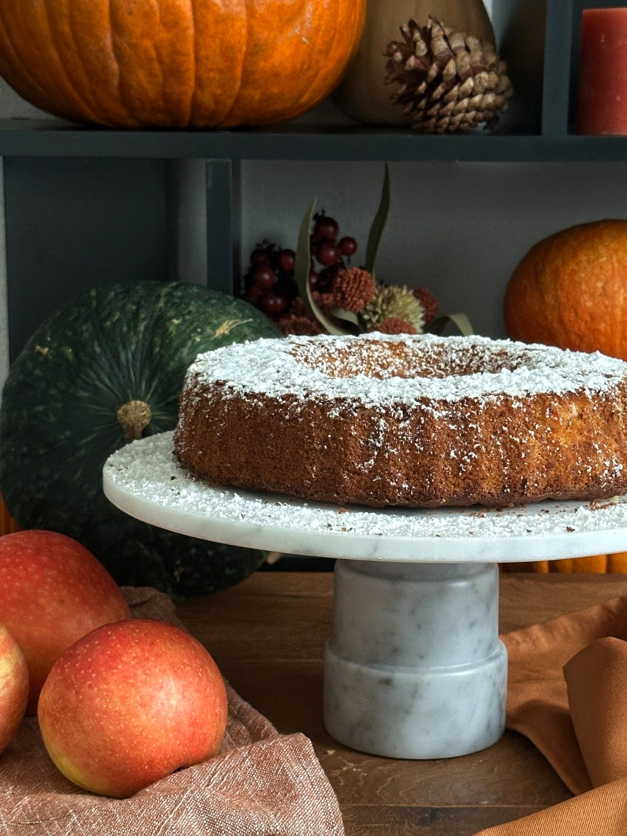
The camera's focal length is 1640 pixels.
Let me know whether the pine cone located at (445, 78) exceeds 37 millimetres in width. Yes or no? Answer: yes
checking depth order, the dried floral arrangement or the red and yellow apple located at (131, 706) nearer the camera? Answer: the red and yellow apple
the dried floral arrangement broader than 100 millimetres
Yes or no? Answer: yes
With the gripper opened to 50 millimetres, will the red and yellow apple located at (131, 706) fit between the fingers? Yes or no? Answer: no
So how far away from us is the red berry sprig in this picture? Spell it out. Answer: one thousand one hundred seventy-two millimetres
